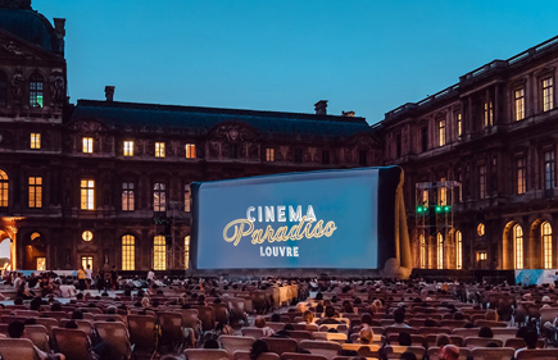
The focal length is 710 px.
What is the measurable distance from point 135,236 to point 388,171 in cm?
3315

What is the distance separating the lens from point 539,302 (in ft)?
64.9

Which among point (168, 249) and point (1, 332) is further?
point (168, 249)

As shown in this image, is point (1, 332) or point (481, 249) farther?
point (481, 249)

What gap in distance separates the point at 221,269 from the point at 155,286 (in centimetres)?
324

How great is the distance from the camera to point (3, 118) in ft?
178

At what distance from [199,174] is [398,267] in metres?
33.7

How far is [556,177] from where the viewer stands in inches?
1743

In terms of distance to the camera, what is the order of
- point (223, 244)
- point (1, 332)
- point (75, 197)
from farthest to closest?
point (75, 197) → point (223, 244) → point (1, 332)

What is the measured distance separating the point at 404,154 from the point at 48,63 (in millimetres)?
29695

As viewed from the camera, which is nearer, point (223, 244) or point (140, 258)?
point (223, 244)

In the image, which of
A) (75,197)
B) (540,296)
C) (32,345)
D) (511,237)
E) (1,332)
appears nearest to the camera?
(32,345)

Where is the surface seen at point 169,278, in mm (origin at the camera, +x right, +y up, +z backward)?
(-7211, -6529, -46606)

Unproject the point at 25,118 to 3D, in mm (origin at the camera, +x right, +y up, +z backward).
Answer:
(-19671, 4769, -54777)

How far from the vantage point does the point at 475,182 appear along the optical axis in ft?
167

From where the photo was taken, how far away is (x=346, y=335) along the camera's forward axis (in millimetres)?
11919

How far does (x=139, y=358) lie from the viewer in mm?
14303

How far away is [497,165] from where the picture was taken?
48521 millimetres

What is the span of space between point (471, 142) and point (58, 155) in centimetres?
3108

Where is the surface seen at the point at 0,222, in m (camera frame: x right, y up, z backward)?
(-21.03, -3.19, -53.02)

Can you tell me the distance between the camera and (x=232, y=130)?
61.0 metres

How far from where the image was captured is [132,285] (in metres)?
35.9

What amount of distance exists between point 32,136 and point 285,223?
31290 millimetres
